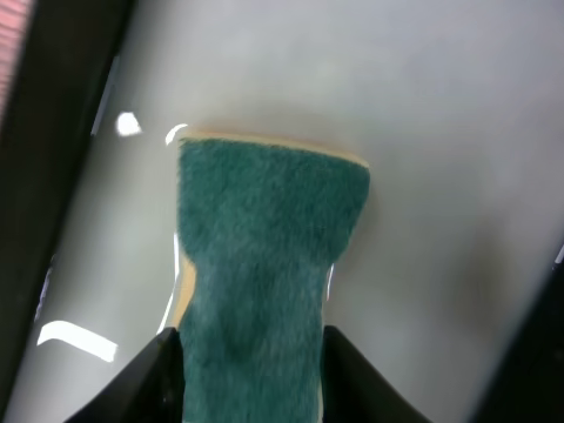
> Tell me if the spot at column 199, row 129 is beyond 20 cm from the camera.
no
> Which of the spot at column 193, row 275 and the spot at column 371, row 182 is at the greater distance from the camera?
spot at column 371, row 182
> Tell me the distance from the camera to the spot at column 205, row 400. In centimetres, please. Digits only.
11.4
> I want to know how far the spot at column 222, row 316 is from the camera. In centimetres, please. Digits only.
11.2
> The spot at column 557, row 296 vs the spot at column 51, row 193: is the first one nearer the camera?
no
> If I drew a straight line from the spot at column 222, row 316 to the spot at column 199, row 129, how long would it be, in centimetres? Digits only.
6.3
